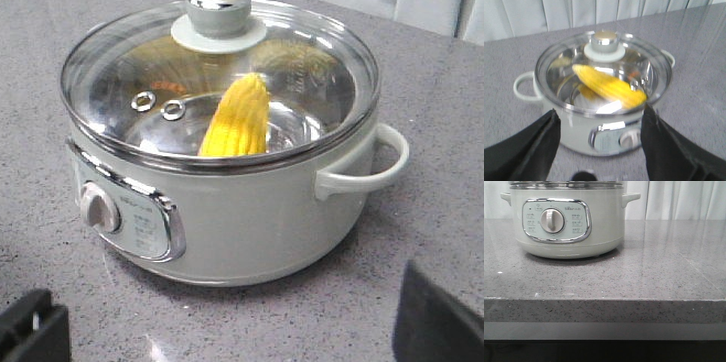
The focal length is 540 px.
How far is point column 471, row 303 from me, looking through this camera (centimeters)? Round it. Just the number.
42

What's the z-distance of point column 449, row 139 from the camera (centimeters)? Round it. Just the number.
57

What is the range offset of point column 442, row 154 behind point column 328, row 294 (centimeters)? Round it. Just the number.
12

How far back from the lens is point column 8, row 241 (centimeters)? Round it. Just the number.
47

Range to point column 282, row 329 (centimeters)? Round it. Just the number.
41

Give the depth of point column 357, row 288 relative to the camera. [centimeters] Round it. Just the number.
43

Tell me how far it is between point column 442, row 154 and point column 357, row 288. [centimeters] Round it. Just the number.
20

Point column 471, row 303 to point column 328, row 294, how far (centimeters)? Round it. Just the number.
11

